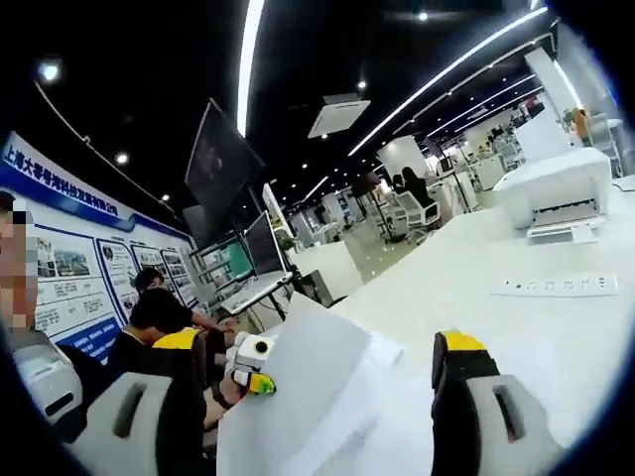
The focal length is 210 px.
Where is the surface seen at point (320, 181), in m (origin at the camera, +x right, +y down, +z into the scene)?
(0.064, -1.474, 5.083)

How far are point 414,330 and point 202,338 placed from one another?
0.365m

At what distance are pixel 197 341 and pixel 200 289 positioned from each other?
15.454 feet

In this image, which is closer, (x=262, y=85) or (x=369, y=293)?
(x=369, y=293)

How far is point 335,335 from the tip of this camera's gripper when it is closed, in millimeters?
67

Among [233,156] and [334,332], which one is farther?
[233,156]

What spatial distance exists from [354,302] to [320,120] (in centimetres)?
305.5

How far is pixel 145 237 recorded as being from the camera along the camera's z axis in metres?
2.364

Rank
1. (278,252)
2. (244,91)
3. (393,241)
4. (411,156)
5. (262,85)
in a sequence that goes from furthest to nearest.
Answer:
(411,156) > (393,241) > (262,85) > (244,91) > (278,252)

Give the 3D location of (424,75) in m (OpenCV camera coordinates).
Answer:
(1.935, -3.024, 2.542)

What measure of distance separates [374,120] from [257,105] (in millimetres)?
2826

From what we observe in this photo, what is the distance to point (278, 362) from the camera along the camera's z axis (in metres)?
0.247

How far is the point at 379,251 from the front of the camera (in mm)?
4245

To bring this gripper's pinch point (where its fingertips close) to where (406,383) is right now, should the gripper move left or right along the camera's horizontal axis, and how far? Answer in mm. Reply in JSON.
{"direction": "right", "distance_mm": 115}

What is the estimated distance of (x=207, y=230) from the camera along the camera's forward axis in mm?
1455

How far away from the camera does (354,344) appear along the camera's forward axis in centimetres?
15.6

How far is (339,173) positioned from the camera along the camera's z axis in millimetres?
5103

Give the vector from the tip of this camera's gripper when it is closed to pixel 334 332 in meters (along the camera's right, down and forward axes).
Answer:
(0.005, 0.034, 0.061)

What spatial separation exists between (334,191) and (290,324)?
4994 millimetres

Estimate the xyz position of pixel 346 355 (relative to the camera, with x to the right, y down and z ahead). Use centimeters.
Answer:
(2.4, 9.7, 15.6)

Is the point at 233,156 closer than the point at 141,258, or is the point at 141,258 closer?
the point at 233,156

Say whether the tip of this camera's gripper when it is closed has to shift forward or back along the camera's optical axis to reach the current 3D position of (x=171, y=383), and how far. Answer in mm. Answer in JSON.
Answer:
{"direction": "back", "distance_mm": 78}

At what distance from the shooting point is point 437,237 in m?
0.776

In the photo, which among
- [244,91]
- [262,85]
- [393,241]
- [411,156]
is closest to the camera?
[244,91]

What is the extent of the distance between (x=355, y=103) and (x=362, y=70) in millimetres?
570

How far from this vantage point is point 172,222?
12.678 feet

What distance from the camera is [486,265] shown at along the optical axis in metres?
0.379
